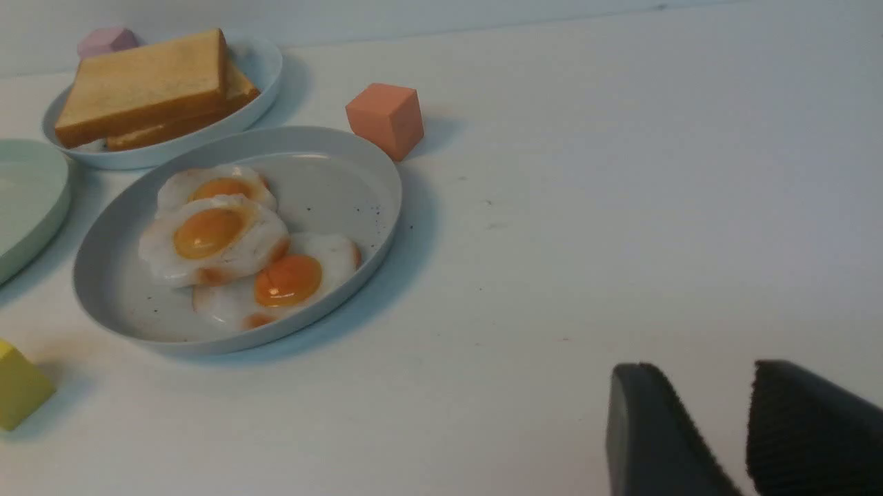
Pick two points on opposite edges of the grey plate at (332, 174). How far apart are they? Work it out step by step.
Real size ~ 18.5 cm
Edges: (84, 309), (398, 174)
Apparent size = sqrt((398 - 84)**2 + (309 - 174)**2) = 342 px
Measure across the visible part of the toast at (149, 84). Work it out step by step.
Real size ~ 12.3 cm
Edges: (64, 106), (225, 65)
Apparent size = sqrt((225 - 64)**2 + (106 - 65)**2) = 166 px
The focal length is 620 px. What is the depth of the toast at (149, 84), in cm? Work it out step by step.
Distance from the camera = focal length * real size / apparent size = 620 * 12.3 / 166 = 45.9 cm
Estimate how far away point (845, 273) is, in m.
0.303
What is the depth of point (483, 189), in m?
0.394
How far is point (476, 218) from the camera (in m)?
0.374
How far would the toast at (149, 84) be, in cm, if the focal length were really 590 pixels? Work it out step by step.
Distance from the camera = focal length * real size / apparent size = 590 * 12.3 / 166 = 43.7 cm
